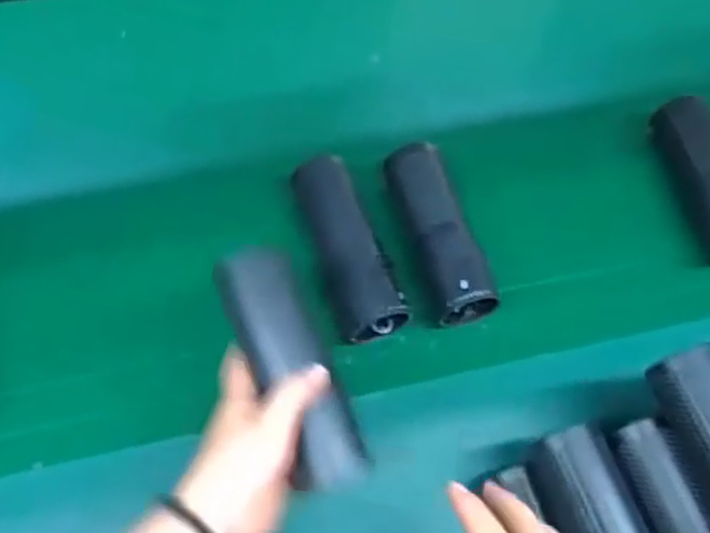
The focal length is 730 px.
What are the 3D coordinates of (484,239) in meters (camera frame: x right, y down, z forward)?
(0.122, -0.026, 0.691)

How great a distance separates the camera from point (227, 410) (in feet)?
1.477

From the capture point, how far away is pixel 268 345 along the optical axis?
481mm

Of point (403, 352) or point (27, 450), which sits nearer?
point (27, 450)

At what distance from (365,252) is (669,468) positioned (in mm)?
283

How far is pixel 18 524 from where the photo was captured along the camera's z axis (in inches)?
21.95

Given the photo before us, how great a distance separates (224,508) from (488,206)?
1.302 feet

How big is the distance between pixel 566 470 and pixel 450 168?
1.051ft

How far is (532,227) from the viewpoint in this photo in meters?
0.679

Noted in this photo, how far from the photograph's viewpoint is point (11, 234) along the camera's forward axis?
63.6 centimetres

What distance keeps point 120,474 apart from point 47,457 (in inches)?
2.29

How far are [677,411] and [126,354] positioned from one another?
433mm

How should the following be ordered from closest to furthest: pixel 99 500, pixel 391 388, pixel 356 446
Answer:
pixel 356 446
pixel 99 500
pixel 391 388

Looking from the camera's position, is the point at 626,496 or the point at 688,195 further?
the point at 688,195

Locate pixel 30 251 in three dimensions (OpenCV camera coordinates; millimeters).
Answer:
(-284, -13, 637)

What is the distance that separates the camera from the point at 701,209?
690 mm

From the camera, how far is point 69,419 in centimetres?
59.8

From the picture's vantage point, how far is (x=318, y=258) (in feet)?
2.073

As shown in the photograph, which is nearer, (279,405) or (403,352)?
(279,405)

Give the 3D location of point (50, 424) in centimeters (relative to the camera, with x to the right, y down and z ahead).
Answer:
(-24.8, 12.9, 59.3)

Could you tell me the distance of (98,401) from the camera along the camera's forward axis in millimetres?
608

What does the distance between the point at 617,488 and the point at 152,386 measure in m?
0.372

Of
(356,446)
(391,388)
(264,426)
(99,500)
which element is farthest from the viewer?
(391,388)
